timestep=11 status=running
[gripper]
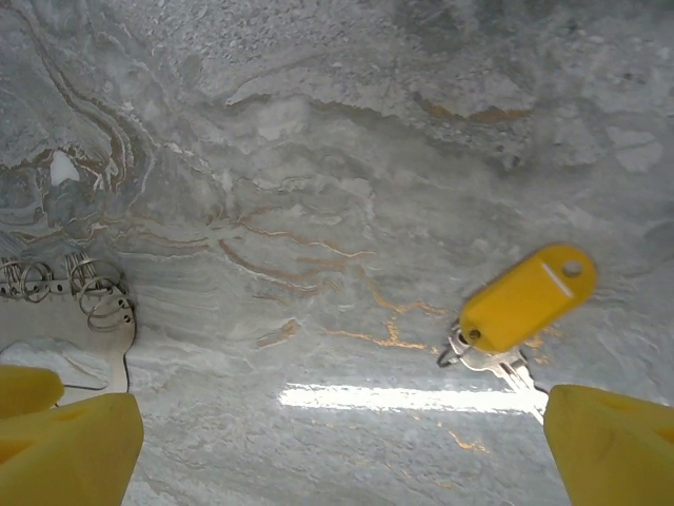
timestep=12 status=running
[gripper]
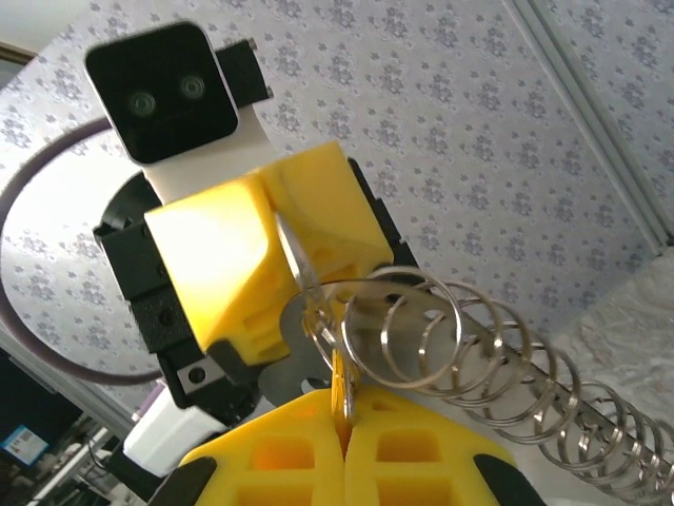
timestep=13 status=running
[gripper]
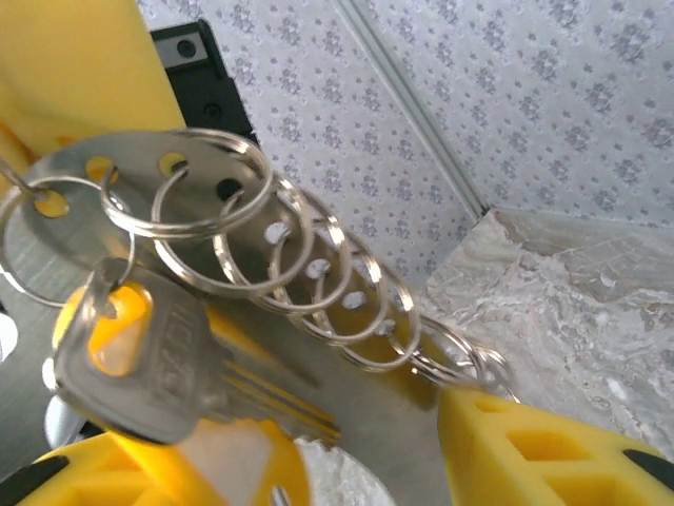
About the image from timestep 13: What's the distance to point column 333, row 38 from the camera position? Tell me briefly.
78.6 cm.
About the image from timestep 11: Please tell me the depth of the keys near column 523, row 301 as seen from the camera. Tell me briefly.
About 14.1 cm.
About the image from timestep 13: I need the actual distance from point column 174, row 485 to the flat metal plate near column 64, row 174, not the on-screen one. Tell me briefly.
Around 4.8 cm.
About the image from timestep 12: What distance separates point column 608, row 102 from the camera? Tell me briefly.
68.6 cm, roughly.
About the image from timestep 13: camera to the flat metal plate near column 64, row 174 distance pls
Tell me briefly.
Its depth is about 6.2 cm.
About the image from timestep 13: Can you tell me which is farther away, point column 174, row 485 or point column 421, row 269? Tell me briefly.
Point column 421, row 269, I'd say.
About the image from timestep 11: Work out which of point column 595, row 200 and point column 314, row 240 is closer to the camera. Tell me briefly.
Point column 595, row 200 is nearer.
